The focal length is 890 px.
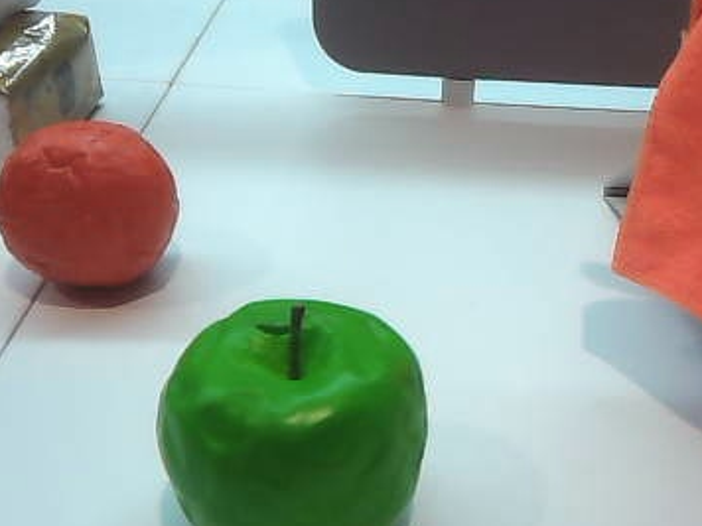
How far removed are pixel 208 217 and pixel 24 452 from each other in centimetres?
18.5

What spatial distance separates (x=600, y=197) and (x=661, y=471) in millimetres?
234

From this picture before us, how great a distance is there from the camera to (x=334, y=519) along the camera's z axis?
0.25m

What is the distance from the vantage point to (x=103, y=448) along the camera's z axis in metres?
0.33

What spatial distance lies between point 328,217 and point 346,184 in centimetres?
4.4

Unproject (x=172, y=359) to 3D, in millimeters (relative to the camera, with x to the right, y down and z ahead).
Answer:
(-72, 40, 375)

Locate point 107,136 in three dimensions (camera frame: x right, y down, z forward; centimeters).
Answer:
(-10.1, -5.2, 39.3)

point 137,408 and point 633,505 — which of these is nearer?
point 633,505

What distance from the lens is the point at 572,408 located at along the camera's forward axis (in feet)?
1.14

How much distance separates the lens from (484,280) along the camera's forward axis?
43.2 cm

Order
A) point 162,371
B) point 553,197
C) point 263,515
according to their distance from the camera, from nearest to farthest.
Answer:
point 263,515, point 162,371, point 553,197

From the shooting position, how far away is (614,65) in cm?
61.4

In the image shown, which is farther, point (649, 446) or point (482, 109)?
point (482, 109)

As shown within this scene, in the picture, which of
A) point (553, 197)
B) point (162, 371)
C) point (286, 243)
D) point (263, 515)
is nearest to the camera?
point (263, 515)

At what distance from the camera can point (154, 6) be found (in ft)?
2.69

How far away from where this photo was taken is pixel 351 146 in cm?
57.1

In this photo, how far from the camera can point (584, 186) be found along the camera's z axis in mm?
529

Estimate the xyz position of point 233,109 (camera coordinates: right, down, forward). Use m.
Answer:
(-0.077, -0.103, 0.620)

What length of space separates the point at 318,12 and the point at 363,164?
0.13 m

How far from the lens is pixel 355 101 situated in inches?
25.13

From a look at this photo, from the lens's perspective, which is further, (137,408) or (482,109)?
(482,109)

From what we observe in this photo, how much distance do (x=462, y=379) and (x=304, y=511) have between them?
5.27 inches

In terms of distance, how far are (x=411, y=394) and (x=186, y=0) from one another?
66.5cm
